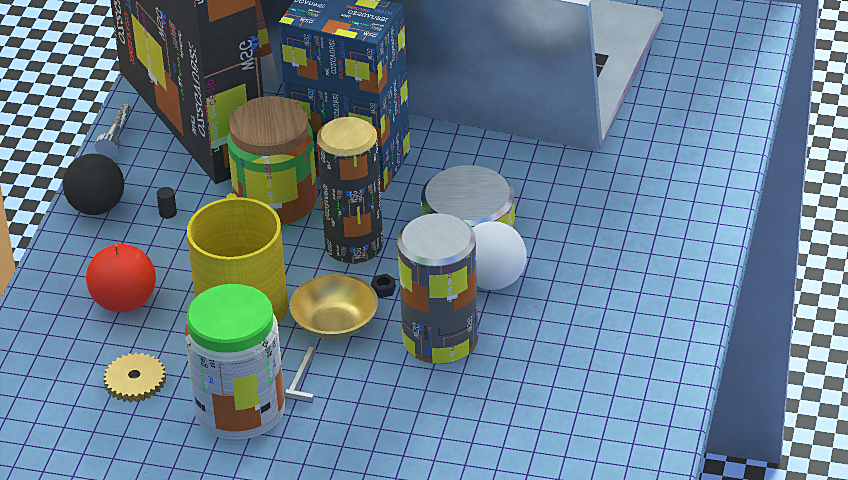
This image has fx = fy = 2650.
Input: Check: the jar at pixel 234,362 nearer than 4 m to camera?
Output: Yes.
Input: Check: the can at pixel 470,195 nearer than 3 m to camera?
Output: Yes.
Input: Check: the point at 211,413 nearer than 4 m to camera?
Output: Yes.
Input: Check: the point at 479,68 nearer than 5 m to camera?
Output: Yes.
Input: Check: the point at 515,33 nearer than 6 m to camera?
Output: Yes.
